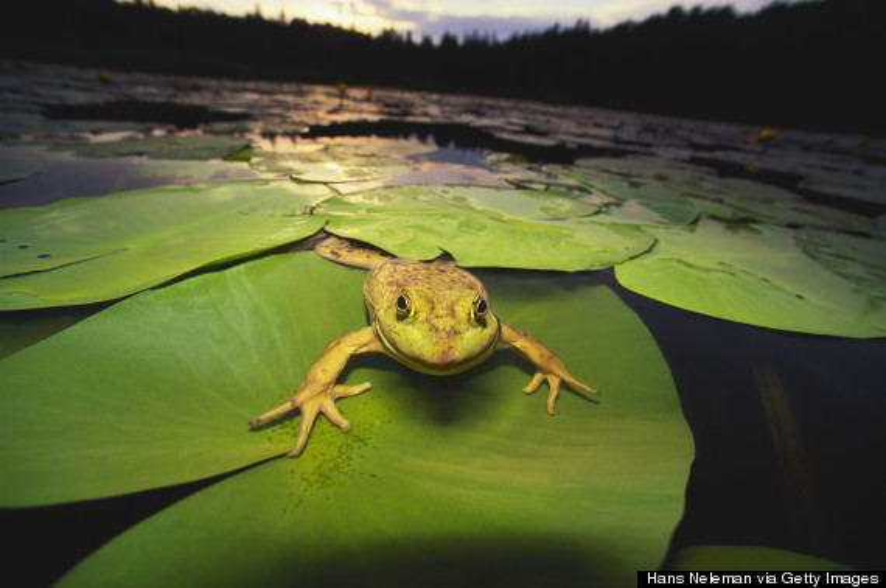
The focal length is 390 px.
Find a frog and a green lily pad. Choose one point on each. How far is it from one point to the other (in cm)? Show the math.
Frog: pixel (414, 332), depth ≈ 12.2 cm
Green lily pad: pixel (476, 231), depth ≈ 20.4 cm
Gap across the image ≈ 5.2 cm
Depth gap = 20.4 − 12.2 = 8.2 cm
Straight-line distance = √(gap across the image² + depth gap²) = √(5.2² + 8.2²) = 9.7 cm
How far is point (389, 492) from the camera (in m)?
0.096
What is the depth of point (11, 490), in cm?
8.3
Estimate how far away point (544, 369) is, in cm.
13.2
